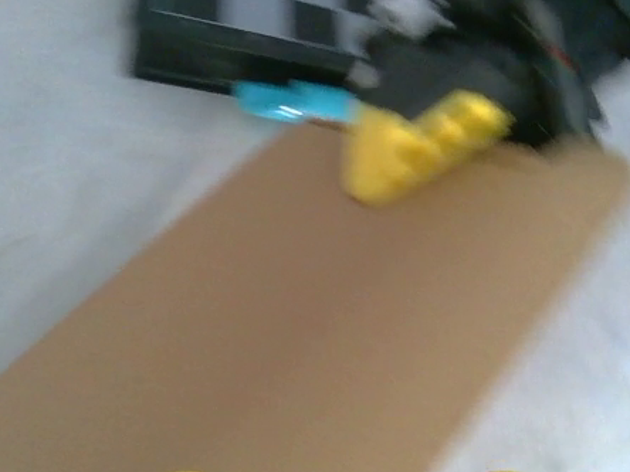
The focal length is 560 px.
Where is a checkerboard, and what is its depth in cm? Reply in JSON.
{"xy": [287, 9], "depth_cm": 37.6}
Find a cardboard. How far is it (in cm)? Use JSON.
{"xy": [297, 347], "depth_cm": 19.4}
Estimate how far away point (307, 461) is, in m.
0.167
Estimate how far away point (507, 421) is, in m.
0.338
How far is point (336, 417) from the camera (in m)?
0.173
